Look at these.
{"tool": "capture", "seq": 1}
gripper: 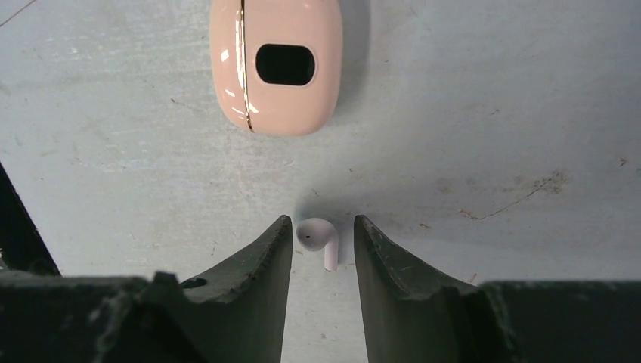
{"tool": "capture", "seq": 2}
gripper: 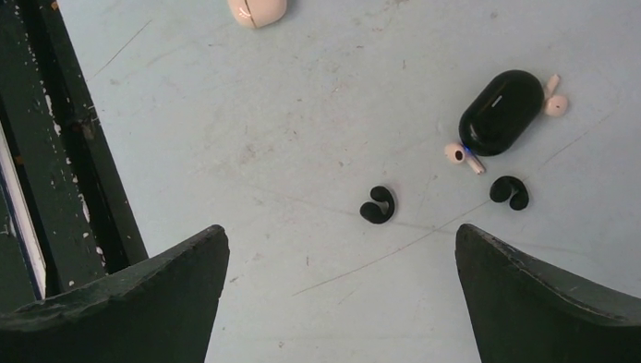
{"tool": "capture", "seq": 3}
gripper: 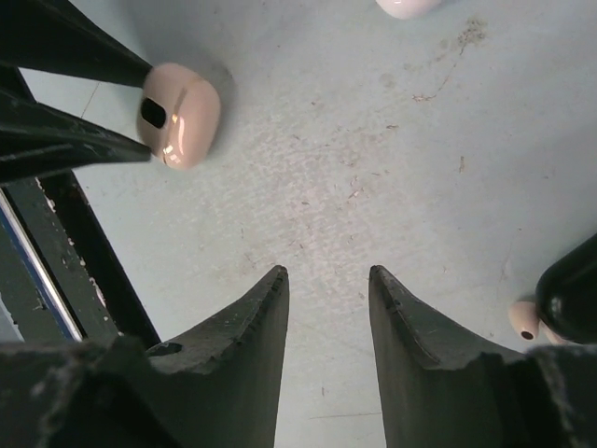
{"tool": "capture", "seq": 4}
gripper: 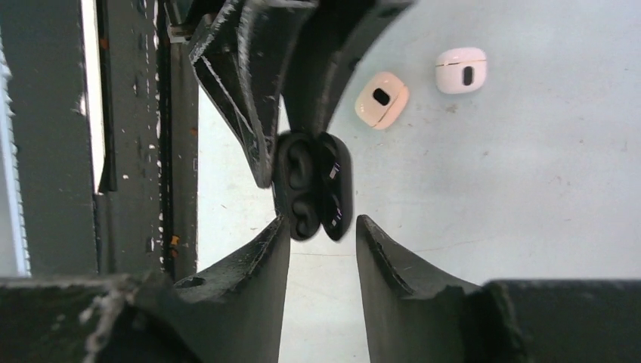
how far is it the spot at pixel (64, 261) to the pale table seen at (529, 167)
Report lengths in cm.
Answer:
roughly 52.3 centimetres
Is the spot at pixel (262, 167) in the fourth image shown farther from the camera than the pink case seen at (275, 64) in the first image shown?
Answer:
yes
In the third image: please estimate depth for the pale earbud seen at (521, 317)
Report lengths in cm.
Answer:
roughly 17.8 centimetres
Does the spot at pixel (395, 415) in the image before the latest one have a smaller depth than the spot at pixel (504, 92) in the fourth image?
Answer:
yes
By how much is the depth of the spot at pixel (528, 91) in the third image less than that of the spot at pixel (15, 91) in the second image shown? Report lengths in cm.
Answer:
19.4 centimetres
